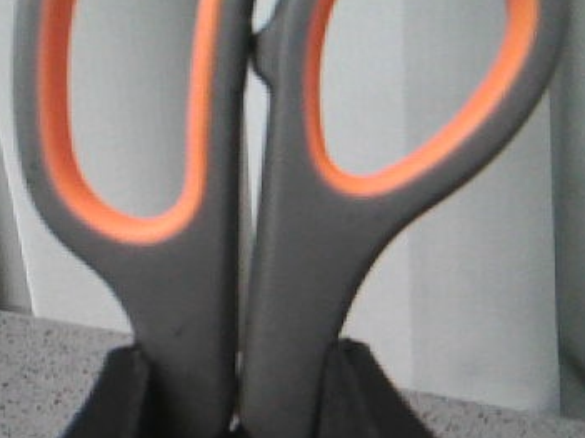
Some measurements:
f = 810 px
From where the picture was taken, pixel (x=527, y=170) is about 31.1 cm away.
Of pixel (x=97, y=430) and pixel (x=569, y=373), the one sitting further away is pixel (x=569, y=373).
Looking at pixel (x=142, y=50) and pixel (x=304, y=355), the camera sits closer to pixel (x=304, y=355).
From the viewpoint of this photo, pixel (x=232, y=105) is 11.1 cm away.
